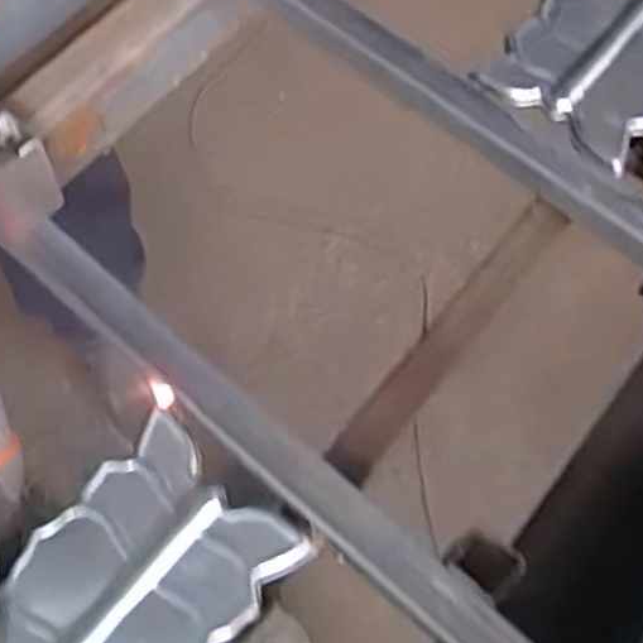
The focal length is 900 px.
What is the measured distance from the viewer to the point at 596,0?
0.485 metres

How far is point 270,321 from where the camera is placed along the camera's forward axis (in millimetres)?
1323

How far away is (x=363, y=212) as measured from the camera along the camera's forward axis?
1375 millimetres

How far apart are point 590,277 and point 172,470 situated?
858 mm

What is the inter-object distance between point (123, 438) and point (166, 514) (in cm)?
3.3

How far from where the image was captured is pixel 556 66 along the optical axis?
0.431 metres

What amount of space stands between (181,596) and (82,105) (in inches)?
9.66

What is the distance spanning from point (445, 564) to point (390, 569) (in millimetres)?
21

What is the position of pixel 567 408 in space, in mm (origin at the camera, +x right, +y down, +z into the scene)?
(299, 102, 1167)

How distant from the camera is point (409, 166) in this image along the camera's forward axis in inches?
54.74

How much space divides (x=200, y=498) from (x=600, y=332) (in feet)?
2.764

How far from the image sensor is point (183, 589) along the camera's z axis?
0.335 meters

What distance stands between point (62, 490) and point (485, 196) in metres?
1.068

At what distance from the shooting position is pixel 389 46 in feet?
1.392

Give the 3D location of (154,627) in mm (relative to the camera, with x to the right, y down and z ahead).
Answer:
(-61, 108, 330)

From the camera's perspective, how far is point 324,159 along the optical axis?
1.410 metres

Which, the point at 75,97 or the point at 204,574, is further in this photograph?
the point at 75,97

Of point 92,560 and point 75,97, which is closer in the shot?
point 92,560

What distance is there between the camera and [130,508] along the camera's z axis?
0.340m

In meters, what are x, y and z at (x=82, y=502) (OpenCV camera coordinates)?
(-0.091, 0.067, 0.340)
